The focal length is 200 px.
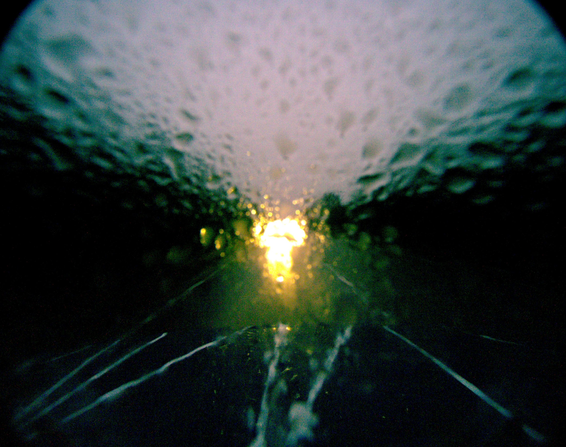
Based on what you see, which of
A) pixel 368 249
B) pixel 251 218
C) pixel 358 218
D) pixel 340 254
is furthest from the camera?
pixel 251 218

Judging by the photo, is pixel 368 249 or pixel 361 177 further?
pixel 361 177

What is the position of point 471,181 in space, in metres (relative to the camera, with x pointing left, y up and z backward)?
(-10.14, 2.37, -10.75)

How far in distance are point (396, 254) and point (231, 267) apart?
26.1 ft

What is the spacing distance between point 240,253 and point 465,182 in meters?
14.6

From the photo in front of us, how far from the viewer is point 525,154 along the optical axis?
31.6ft

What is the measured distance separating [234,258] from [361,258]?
6230 mm

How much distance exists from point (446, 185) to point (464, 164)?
4.85 feet

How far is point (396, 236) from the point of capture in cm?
1596

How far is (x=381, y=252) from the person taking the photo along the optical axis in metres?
10.7

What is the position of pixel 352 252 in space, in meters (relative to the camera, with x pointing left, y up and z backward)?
(-3.77, -1.46, -11.00)

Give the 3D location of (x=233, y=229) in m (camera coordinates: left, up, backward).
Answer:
(7.64, -0.57, -30.30)

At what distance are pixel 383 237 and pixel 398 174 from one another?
18.8 ft

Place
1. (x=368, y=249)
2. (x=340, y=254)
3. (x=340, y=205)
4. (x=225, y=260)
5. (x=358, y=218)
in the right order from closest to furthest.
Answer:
(x=225, y=260), (x=340, y=254), (x=368, y=249), (x=358, y=218), (x=340, y=205)

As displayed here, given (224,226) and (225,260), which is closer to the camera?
(225,260)

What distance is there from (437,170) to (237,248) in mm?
16570

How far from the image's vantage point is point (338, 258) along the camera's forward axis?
9.20 meters

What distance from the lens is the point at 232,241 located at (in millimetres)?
27118

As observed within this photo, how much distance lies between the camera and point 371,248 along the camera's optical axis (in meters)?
12.6

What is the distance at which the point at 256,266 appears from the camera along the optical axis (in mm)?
7886

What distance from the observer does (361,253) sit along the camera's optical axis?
1048 cm

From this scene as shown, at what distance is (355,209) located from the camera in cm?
3099

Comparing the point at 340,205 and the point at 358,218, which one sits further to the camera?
the point at 340,205
